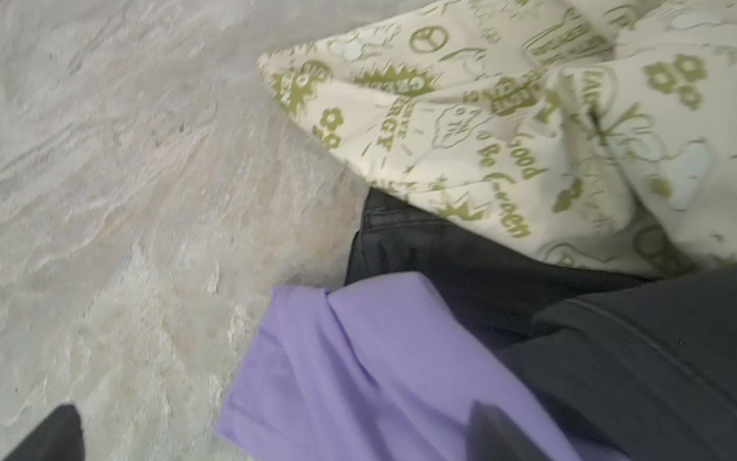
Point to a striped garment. Not in view
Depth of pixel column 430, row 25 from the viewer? 16.6 inches
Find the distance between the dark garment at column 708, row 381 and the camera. 8.7 inches
